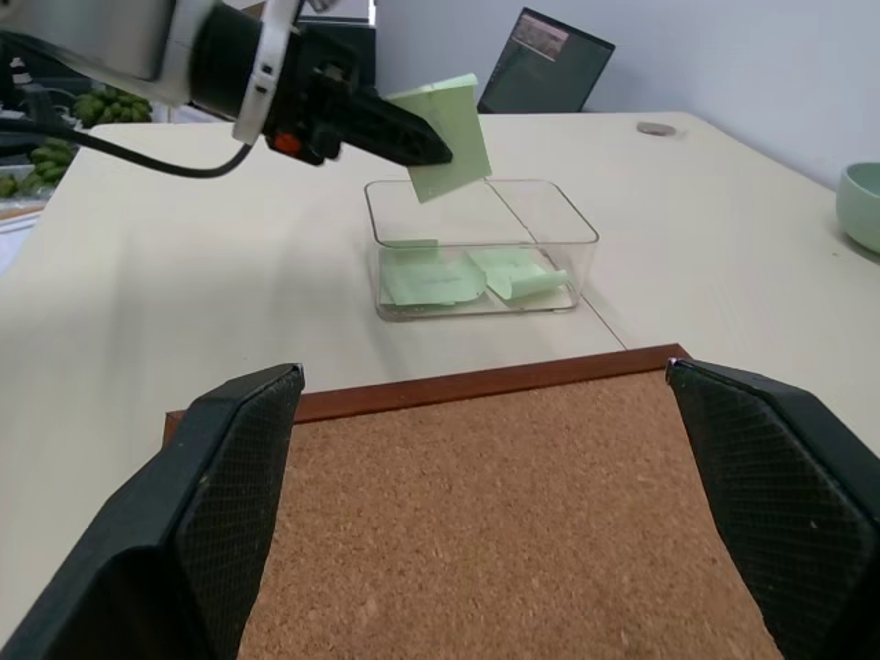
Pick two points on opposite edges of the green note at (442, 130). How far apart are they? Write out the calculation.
Physical span ~ 6.2 cm
Opposite edges: (430, 84), (458, 187)
Span in the image = sqrt((458 - 430)**2 + (187 - 84)**2) = 107 px
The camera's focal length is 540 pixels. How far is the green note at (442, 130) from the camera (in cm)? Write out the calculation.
Depth = focal length * physical span / span in the image = 540 * 6.2 / 107 = 31.3 cm
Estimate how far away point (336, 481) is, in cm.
24.7
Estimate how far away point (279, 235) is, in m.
0.443
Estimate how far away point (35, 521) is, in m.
0.229
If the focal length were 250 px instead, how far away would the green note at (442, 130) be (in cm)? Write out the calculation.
Depth = focal length * physical span / span in the image = 250 * 6.2 / 107 = 14.5 cm
